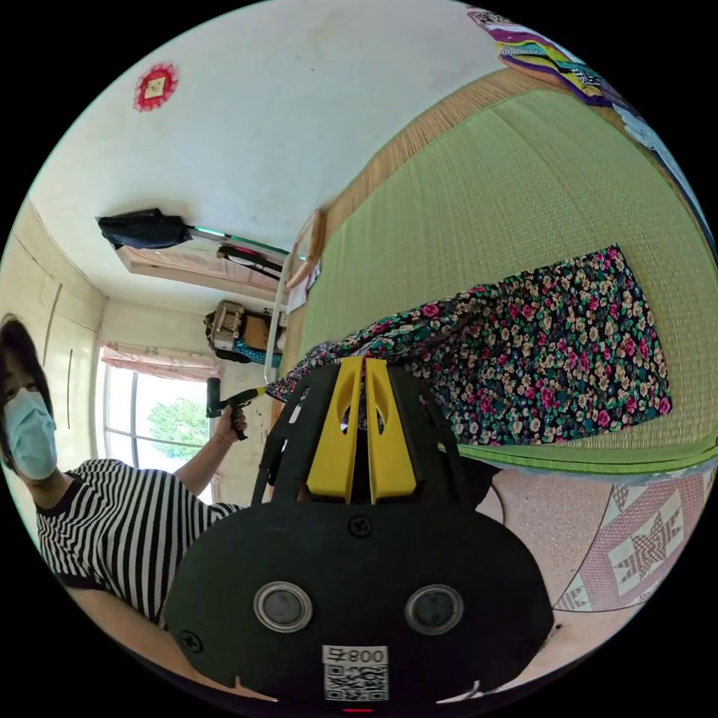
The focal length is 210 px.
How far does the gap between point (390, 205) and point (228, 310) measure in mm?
2786

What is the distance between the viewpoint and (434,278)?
0.451m

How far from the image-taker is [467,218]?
14.80 inches

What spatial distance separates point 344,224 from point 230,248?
1152 millimetres

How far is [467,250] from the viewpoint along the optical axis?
37.8cm

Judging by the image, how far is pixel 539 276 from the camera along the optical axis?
0.253 metres

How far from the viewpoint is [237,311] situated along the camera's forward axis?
8.584 ft

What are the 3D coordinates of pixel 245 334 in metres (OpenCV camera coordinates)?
(-1.664, -0.455, 2.759)

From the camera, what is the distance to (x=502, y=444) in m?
0.273

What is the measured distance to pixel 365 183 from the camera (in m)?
0.798

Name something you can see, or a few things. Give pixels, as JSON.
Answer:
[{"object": "mat", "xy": [524, 187]}, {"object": "pants", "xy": [553, 352]}]

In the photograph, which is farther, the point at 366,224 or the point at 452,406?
the point at 366,224

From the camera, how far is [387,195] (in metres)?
0.635

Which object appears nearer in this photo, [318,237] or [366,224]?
[366,224]

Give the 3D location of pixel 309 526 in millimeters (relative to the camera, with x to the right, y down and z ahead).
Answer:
(-13, 41, 44)

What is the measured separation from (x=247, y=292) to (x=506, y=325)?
283.8cm

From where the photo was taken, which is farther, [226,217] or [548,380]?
[226,217]

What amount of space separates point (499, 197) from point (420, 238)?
0.235 m
